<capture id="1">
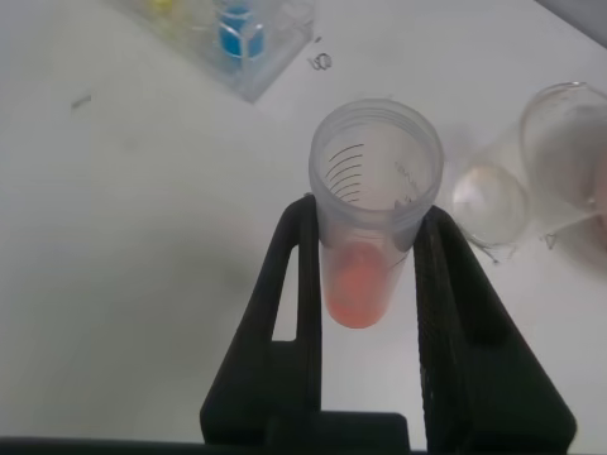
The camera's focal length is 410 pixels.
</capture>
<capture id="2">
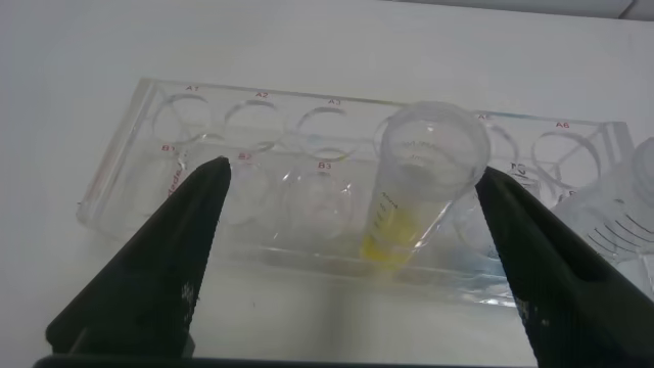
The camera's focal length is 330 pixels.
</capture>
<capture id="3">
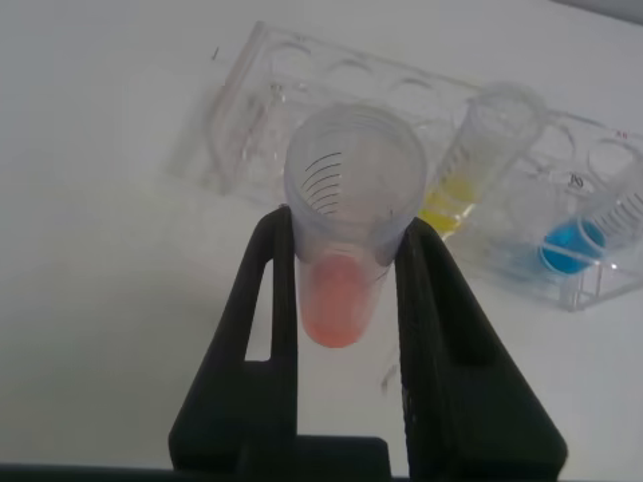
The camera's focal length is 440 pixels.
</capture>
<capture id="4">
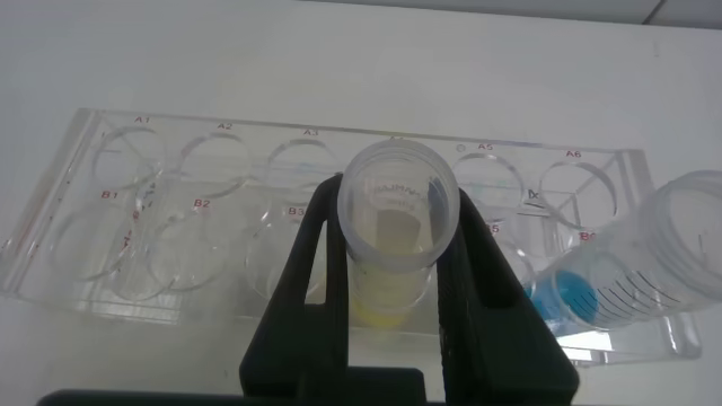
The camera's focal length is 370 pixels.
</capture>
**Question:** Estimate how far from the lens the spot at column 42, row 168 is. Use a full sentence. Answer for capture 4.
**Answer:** The estimated depth of the spot at column 42, row 168 from the camera is 24.2 cm.

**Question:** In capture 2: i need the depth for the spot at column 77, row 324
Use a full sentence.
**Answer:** In camera coordinates, the spot at column 77, row 324 has a depth of 6.3 cm.

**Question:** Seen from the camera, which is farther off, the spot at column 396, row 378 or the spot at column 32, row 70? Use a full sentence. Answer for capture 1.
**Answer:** Between the spot at column 32, row 70 and the spot at column 396, row 378, the one that lies farther from the camera is the spot at column 32, row 70.

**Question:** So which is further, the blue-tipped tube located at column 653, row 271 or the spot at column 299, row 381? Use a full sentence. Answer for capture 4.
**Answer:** Of the blue-tipped tube located at column 653, row 271 and the spot at column 299, row 381, the camera is farther from the blue-tipped tube located at column 653, row 271.

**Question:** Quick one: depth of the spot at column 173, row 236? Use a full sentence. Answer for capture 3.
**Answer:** The scene depth at the spot at column 173, row 236 is 28.9 cm.

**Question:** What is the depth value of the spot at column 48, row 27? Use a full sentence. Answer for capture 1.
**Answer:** The scene depth at the spot at column 48, row 27 is 33.3 cm.

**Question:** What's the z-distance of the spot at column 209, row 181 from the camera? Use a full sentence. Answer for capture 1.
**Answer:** Relative to the camera, the spot at column 209, row 181 sits at a depth of 30.7 cm.

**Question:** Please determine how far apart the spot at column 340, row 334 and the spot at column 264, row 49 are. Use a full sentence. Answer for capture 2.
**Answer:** The vector from the spot at column 340, row 334 to the spot at column 264, row 49 has a length of 23.8 cm.

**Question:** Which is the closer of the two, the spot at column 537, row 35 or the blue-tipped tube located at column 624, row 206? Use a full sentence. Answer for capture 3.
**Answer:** Checking the spot at column 537, row 35 against the blue-tipped tube located at column 624, row 206, the one with less depth is the blue-tipped tube located at column 624, row 206.

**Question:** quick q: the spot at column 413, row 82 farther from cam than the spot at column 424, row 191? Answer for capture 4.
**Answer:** yes

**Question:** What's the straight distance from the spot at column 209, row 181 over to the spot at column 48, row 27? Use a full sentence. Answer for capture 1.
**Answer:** Measured in 3D, the distance from the spot at column 209, row 181 to the spot at column 48, row 27 is 18.1 cm.

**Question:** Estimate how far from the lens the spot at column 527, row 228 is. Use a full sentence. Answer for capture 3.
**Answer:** As far as I can tell, the spot at column 527, row 228 is 27.9 cm from the camera.

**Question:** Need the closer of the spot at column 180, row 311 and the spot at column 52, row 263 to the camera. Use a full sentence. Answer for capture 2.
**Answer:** Of the spot at column 180, row 311 and the spot at column 52, row 263, the shallower in depth is the spot at column 180, row 311.

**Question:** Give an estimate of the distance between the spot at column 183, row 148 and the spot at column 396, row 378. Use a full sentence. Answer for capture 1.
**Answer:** As the crow flies, the spot at column 183, row 148 to the spot at column 396, row 378 is 22.6 cm.

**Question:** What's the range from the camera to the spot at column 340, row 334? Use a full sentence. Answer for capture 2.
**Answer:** The depth of the spot at column 340, row 334 is 18.7 cm.

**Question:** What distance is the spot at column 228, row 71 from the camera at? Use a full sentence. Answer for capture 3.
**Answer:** The range from the camera to the spot at column 228, row 71 is 34.0 cm.

